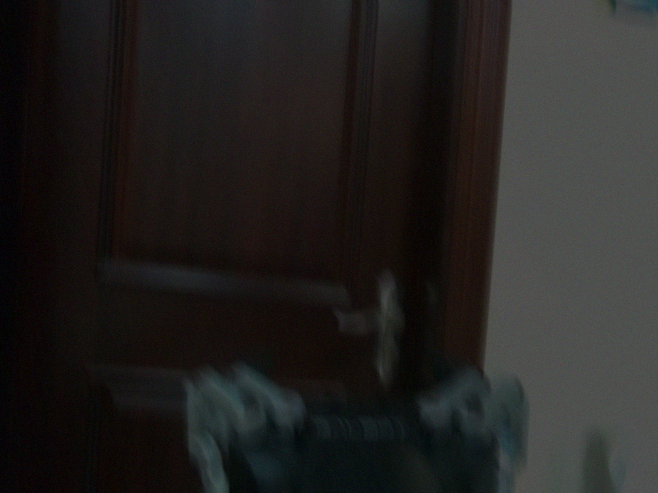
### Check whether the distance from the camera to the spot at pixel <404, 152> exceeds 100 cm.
No.

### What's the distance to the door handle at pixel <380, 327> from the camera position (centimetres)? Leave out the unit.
58.6

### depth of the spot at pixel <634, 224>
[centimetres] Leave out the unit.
56.1

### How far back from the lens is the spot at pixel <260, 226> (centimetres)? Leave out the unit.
57.8

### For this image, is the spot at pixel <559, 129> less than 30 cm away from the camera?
No.

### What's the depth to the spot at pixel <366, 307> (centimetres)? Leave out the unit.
60.0

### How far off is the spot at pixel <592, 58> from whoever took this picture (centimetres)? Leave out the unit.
54.9

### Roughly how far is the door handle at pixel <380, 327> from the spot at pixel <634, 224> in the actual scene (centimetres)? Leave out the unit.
44.3

